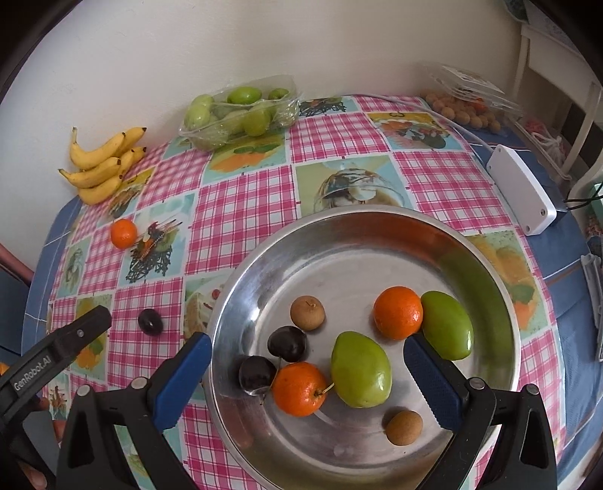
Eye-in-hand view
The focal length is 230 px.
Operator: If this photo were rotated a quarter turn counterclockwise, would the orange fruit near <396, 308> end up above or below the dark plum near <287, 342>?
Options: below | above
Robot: above
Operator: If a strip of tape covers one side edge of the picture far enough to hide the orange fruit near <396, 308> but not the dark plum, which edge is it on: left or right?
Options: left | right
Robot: right
